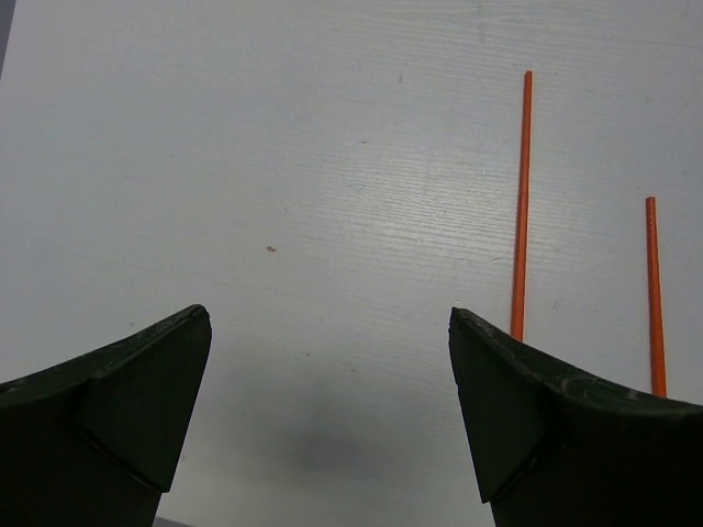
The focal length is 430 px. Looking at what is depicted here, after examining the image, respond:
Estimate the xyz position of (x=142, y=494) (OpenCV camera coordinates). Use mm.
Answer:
(-48, 54, 101)

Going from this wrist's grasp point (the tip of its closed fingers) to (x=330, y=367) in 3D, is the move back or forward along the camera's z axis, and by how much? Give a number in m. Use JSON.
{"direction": "forward", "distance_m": 0.151}

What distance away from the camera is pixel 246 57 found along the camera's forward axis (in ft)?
1.05

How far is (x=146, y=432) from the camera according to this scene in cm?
10.3

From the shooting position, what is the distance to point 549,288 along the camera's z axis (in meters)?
0.28

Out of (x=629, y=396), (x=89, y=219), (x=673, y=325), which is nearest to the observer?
(x=629, y=396)

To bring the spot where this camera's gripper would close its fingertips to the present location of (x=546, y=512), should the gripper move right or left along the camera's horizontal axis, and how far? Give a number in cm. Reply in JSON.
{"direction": "right", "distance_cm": 4.3}

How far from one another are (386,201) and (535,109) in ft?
0.39

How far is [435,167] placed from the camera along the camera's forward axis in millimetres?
298

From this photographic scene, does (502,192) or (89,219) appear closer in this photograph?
(502,192)

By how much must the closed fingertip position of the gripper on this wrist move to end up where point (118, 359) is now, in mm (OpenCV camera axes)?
(-44, 4, -55)

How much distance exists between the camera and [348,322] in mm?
300

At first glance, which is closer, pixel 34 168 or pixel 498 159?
pixel 498 159

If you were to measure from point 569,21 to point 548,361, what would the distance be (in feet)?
0.97

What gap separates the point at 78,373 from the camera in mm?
86

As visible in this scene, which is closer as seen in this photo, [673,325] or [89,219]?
[673,325]

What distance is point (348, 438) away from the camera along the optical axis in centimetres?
29.6

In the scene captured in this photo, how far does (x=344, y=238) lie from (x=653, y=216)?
20.3 centimetres

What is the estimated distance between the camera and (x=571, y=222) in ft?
0.94

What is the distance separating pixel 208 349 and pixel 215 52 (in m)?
0.27

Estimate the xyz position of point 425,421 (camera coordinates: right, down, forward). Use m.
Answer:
(0.056, 0.103, 0.290)

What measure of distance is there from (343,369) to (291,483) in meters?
0.09

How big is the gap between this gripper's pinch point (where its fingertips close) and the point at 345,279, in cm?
15.3

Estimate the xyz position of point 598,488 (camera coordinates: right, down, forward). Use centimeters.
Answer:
(3.8, 3.3, 6.4)

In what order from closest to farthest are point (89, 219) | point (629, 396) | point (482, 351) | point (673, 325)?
point (629, 396)
point (482, 351)
point (673, 325)
point (89, 219)

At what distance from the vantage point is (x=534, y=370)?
3.50 inches

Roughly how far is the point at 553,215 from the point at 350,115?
0.15 metres
